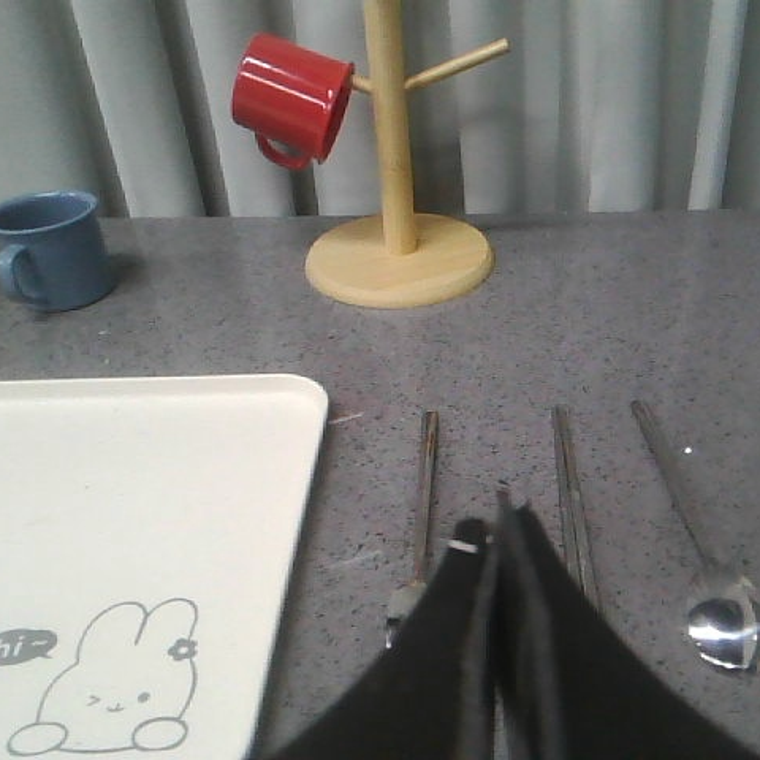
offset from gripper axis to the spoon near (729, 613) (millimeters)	102 right, 153 down
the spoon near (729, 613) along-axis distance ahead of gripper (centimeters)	18.7
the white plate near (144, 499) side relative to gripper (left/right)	left
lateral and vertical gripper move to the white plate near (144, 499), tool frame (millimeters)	182 left, 138 down
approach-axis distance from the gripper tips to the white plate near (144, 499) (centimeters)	25.6
